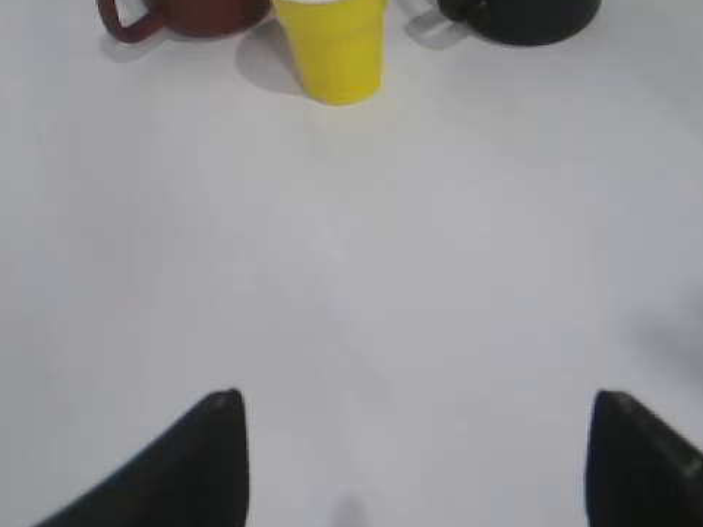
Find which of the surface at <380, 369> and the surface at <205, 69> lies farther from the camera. the surface at <205, 69>
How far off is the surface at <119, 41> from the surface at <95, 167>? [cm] 11.1 cm
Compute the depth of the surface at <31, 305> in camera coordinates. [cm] 34.9 cm
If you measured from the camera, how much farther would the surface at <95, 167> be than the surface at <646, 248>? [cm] 7.2 cm
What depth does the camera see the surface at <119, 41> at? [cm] 46.7 cm
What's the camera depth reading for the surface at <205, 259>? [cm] 35.3 cm
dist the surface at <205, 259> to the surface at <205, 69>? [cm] 14.7 cm
